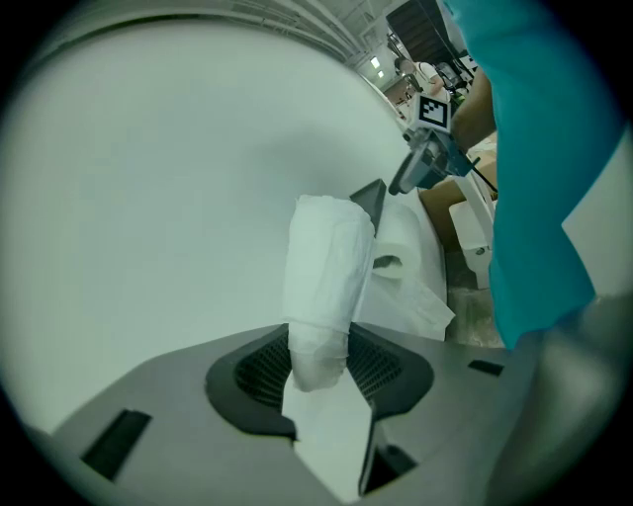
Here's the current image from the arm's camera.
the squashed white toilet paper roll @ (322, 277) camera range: 10 cm.
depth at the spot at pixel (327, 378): 10 cm.
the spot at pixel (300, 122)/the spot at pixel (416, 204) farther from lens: The spot at pixel (416, 204).
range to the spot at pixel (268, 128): 25 cm.
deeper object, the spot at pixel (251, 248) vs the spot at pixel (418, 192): The spot at pixel (418, 192).
